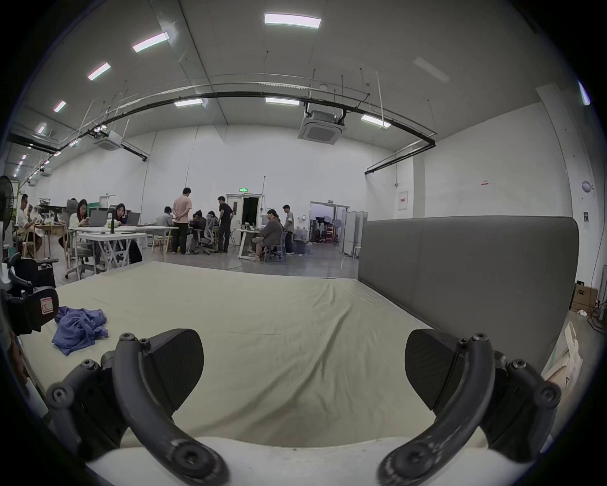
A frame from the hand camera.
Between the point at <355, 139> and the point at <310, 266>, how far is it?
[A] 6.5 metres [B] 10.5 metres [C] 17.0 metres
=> A
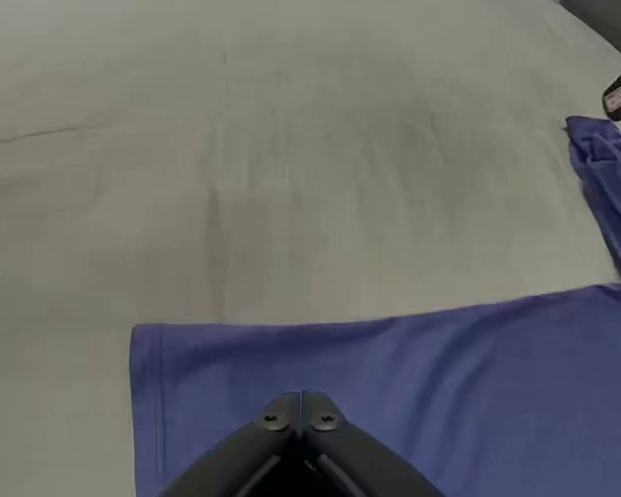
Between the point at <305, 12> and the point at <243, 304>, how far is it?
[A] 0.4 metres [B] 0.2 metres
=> A
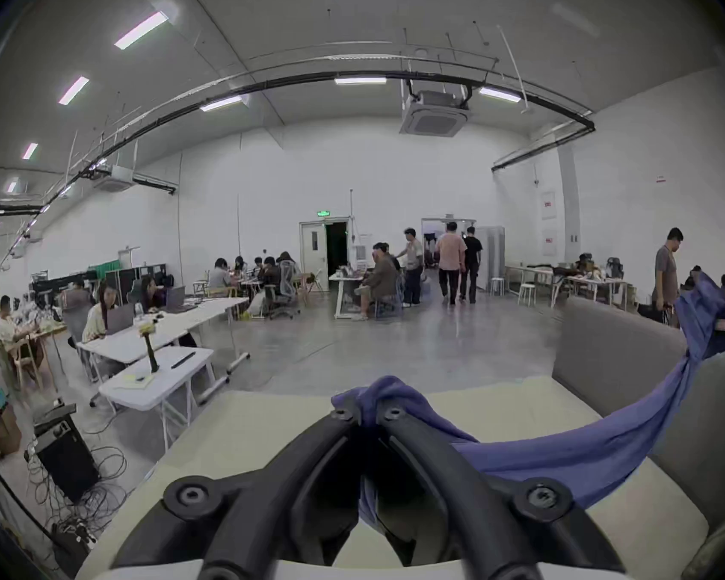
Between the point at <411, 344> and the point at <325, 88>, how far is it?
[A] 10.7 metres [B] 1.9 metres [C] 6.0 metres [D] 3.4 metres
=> C
